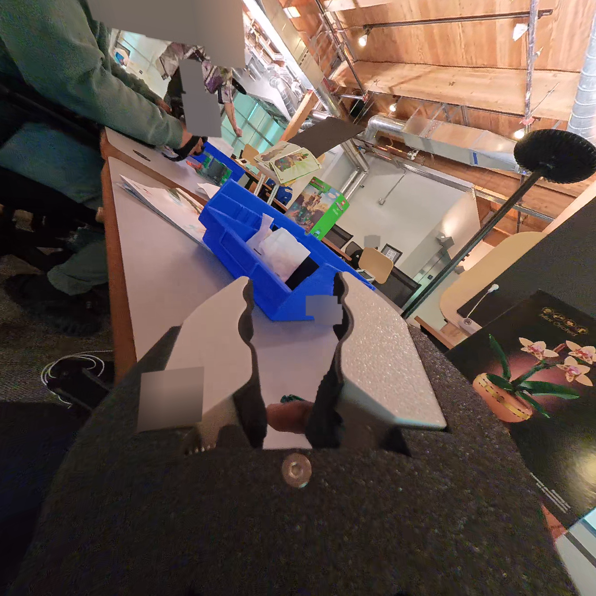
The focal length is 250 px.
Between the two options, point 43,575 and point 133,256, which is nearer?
point 43,575

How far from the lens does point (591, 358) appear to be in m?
0.31

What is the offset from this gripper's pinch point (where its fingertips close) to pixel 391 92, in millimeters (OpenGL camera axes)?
(1451, 3169, -3717)

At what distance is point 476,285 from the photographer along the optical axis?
48.4cm

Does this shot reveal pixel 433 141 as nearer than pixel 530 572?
No

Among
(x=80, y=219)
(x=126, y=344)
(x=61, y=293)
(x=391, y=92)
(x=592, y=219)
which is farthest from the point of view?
(x=391, y=92)

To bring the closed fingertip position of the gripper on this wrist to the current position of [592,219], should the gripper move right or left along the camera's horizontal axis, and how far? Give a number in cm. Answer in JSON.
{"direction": "right", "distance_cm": 51.8}

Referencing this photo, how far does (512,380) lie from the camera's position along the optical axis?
0.32 meters

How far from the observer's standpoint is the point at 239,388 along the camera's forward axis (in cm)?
6.9

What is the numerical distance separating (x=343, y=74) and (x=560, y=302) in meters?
5.83

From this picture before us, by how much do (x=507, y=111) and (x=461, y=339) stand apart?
259.8cm

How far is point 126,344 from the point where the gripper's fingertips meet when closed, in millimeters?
124

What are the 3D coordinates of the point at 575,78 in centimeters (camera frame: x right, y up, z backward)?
(267.3, 211.9, -241.3)

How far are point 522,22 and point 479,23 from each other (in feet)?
1.44

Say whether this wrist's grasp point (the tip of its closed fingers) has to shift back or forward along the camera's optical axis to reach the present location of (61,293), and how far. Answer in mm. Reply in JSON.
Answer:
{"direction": "forward", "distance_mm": 693}

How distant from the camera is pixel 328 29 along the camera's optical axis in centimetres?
406.5

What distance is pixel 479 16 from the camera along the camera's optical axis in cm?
254.7

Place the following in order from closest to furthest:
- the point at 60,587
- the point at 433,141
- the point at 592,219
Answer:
1. the point at 60,587
2. the point at 592,219
3. the point at 433,141

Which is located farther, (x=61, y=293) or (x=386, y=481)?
(x=61, y=293)

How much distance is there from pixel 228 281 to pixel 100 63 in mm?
580

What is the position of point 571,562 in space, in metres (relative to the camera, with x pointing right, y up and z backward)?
(0.351, -0.340, -0.321)

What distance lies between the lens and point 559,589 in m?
0.04

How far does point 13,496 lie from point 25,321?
37.26 inches

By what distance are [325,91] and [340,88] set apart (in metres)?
0.65

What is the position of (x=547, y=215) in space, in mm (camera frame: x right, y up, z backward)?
(3879, 1287, -3889)

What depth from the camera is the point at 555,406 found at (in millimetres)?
293

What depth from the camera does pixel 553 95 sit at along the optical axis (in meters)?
2.49
